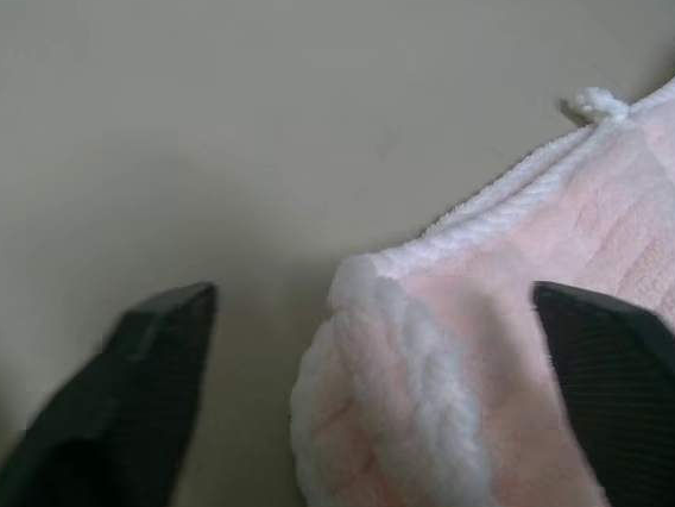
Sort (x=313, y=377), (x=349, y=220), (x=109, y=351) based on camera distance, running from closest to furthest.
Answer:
1. (x=109, y=351)
2. (x=313, y=377)
3. (x=349, y=220)

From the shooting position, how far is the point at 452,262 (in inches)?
5.17

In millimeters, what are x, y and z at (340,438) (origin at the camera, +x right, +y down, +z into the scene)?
(1, 39, 98)

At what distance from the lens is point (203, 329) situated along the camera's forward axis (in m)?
0.089

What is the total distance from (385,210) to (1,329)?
113 millimetres

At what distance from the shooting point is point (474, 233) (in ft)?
0.454

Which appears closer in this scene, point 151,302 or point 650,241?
point 151,302

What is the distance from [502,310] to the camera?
127 millimetres

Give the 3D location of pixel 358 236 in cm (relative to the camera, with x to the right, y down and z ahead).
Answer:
(0.7, -0.5, 14.9)

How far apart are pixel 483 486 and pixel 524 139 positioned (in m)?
0.162

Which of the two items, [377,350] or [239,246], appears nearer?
[377,350]

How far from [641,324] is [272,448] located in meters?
0.074

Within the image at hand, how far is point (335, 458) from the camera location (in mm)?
96

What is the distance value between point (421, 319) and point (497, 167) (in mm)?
123

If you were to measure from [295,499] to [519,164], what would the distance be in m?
0.145

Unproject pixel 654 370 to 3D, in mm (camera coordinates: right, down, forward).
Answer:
(45, 17, 66)

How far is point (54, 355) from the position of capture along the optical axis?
108 mm

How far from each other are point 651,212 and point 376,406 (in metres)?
0.141

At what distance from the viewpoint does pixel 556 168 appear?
6.74 inches

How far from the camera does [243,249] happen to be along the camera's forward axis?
13.6 centimetres

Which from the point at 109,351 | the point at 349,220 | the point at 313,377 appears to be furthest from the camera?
the point at 349,220

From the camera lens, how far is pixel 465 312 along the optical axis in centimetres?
12.5

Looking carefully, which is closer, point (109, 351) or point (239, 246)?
point (109, 351)
